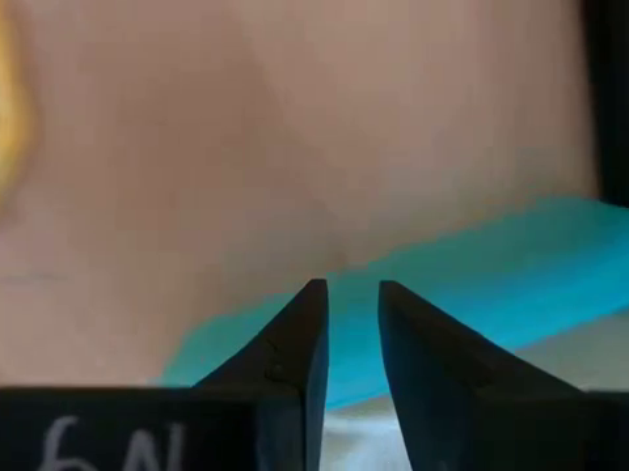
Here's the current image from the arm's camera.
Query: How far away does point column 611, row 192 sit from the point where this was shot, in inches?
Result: 6in or so.
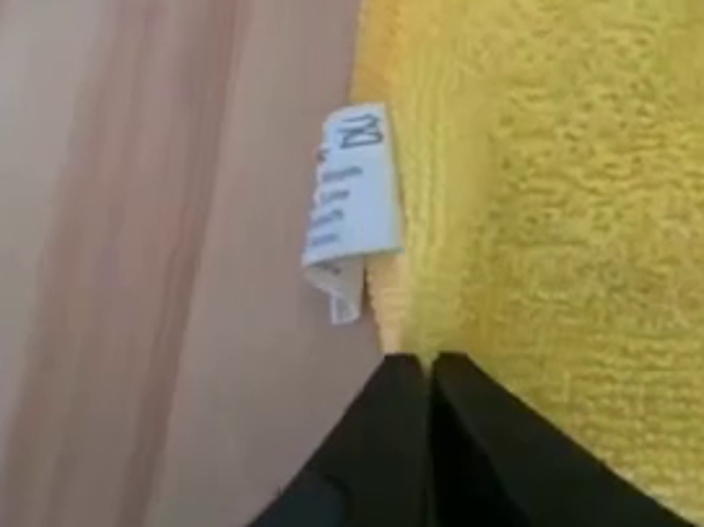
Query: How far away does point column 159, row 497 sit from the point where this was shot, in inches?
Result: 4in or so.
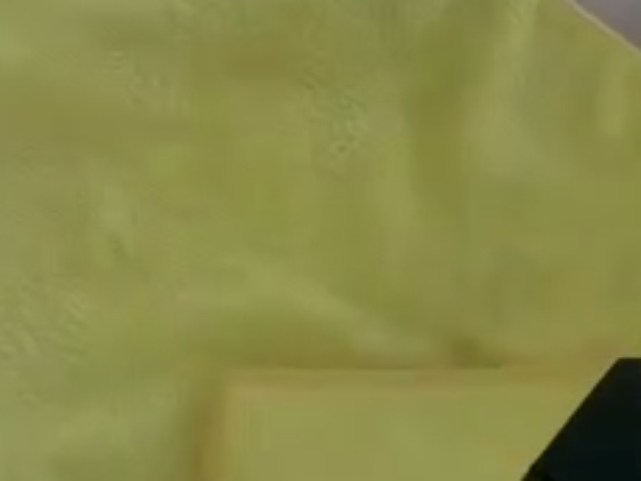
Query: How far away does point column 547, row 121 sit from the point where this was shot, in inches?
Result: 14in or so.
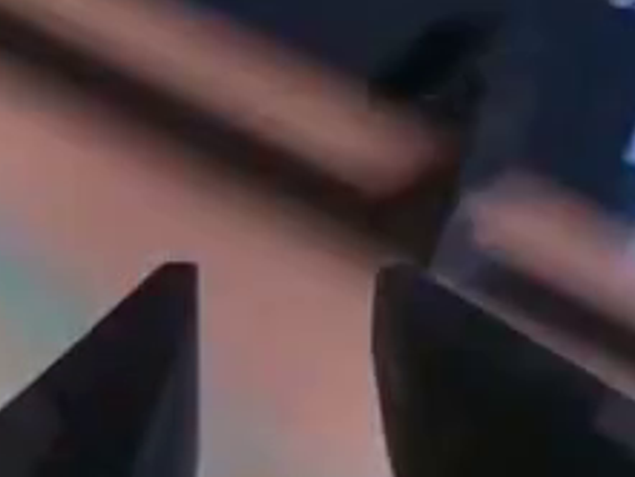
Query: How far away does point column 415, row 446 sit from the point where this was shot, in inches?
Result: 4in or so.
